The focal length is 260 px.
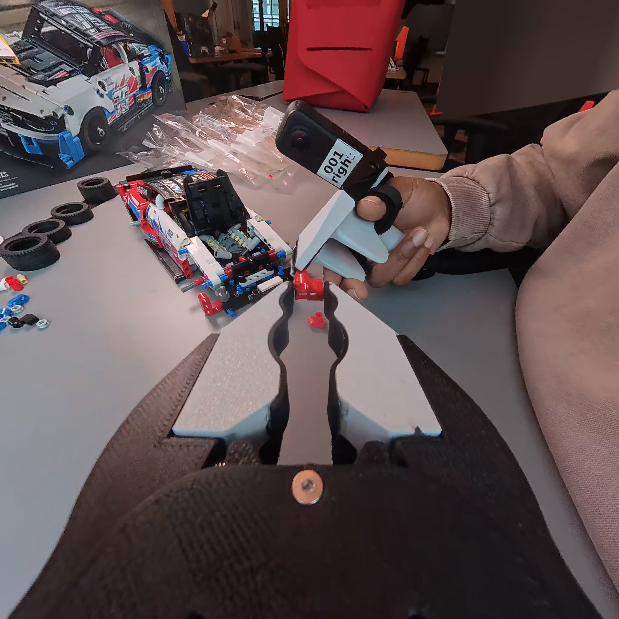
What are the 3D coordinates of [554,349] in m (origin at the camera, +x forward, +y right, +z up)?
(0.206, 0.194, -0.032)

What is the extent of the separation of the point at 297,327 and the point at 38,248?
0.946 ft

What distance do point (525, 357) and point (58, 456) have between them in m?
0.351

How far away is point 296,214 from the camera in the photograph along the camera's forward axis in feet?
1.313

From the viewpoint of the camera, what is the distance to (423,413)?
2.69 inches

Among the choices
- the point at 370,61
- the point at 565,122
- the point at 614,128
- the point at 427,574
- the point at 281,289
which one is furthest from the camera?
the point at 370,61

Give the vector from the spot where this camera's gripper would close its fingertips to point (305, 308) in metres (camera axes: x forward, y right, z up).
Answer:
(0.108, -0.004, -0.014)

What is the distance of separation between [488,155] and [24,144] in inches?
45.67

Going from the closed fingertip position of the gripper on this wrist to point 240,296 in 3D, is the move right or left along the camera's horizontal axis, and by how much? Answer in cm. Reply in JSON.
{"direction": "left", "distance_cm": 6.6}

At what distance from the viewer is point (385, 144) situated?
1.928ft

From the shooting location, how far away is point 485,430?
0.064m

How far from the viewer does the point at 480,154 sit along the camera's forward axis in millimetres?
854

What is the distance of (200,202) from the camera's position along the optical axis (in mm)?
254

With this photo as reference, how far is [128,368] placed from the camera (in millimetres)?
206

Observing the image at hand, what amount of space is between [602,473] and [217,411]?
0.721 feet

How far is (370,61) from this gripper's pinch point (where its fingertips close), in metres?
0.926

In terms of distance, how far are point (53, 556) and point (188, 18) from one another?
336.0cm

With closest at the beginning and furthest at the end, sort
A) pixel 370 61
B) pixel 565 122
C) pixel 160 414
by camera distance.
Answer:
1. pixel 160 414
2. pixel 565 122
3. pixel 370 61

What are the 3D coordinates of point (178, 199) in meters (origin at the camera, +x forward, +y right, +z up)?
(0.267, -0.135, 0.113)

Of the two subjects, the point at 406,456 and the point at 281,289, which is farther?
the point at 281,289

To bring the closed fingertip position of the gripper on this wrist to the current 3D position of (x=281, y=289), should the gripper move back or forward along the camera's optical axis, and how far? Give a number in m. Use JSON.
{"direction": "back", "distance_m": 0.030}

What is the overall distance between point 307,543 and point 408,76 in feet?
14.294

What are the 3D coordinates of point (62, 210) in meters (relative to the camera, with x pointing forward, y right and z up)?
(0.356, -0.339, 0.136)

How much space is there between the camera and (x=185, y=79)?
79.5 centimetres

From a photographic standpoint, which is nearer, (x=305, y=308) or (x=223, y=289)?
(x=223, y=289)

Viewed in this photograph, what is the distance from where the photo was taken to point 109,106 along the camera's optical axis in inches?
17.72

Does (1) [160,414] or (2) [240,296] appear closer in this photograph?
(1) [160,414]
